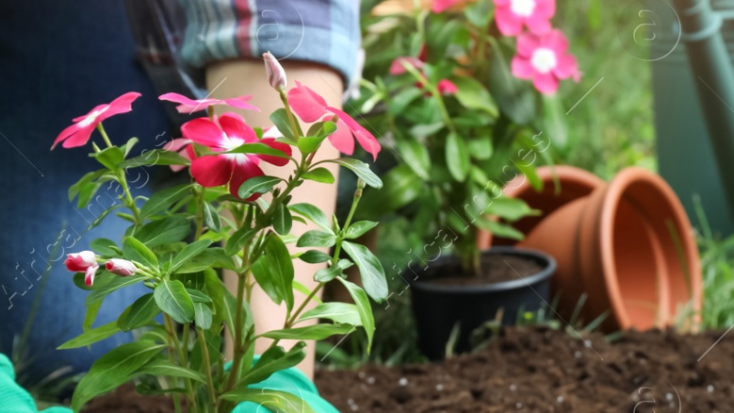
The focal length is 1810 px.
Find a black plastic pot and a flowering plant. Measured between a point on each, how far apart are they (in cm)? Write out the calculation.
Black plastic pot: at (473, 299), depth ≈ 131.8 cm
Flowering plant: at (217, 248), depth ≈ 93.8 cm
Offset across the image ≈ 14.2 cm
Depth offset = 131.8 - 93.8 = 38.0 cm
Straight-line distance = √(offset across the image² + depth offset²) = √(14.2² + 38.0²) = 40.6 cm
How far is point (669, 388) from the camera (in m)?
1.236
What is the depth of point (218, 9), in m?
1.092
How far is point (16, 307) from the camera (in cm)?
137.2
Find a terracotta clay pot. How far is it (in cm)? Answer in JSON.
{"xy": [613, 246], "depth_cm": 148.2}
